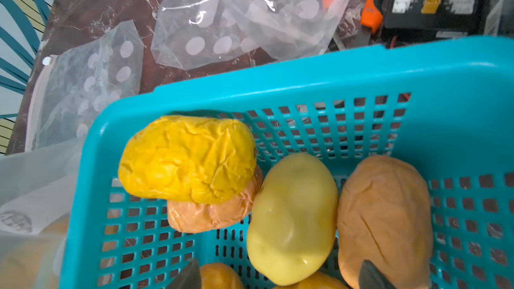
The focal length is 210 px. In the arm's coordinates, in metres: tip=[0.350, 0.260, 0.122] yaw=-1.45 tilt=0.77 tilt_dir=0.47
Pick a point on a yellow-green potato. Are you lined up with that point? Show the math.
Yellow-green potato: pixel (292, 227)
Going straight down, the gripper lands at: (303, 249)
Offset right in the image ≈ -0.006 m
Offset up in the image ≈ 0.014 m
Image right, in the arm's axes = (cos(yaw), sin(yaw)) = (cos(-1.45), sin(-1.45)) = (0.121, -0.993)
Image up, in the arm's axes = (-sin(yaw), cos(yaw)) = (0.993, 0.121)
Move = offset right * image right + offset up * image up = -0.006 * (0.121, -0.993) + 0.014 * (0.993, 0.121) = (0.013, 0.008) m
New position = tip + move = (0.350, 0.260) + (0.013, 0.008) = (0.363, 0.268) m
Length of the move = sqrt(0.013^2 + 0.008^2) = 0.015 m
Lined up (within 0.02 m)? 0.015 < 0.02, so yes
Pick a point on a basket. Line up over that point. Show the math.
Basket: pixel (473, 108)
Going straight down, the gripper lands at: (303, 249)
Offset right in the image ≈ 0.088 m
Offset up in the image ≈ 0.067 m
Image right, in the arm's axes = (cos(yaw), sin(yaw)) = (cos(-1.45), sin(-1.45)) = (0.121, -0.993)
Image up, in the arm's axes = (-sin(yaw), cos(yaw)) = (0.993, 0.121)
Move = offset right * image right + offset up * image up = 0.088 * (0.121, -0.993) + 0.067 * (0.993, 0.121) = (0.077, -0.079) m
New position = tip + move = (0.350, 0.260) + (0.077, -0.079) = (0.427, 0.181) m
Length of the move = sqrt(0.077^2 + (-0.079)^2) = 0.110 m
Lined up already (within 0.02 m)? 0.110 >= 0.02, so no
